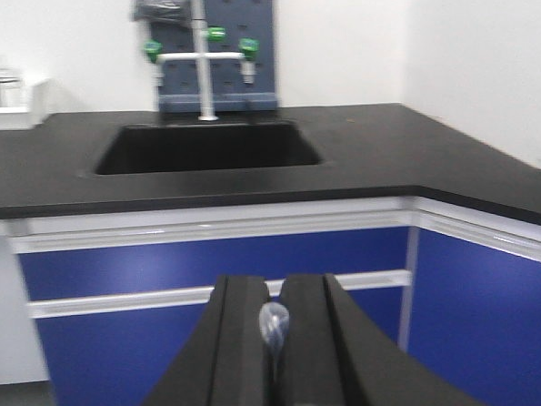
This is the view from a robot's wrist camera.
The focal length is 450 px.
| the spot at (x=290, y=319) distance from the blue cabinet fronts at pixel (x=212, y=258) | 836mm |
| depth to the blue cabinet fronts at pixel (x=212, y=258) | 915mm |
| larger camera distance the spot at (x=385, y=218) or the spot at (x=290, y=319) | the spot at (x=385, y=218) |
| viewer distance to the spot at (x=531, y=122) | 980mm |
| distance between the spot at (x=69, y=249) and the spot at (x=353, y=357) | 802mm |
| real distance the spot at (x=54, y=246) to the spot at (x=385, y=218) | 634mm |
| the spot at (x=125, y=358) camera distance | 977mm |
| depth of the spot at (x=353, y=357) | 85mm |
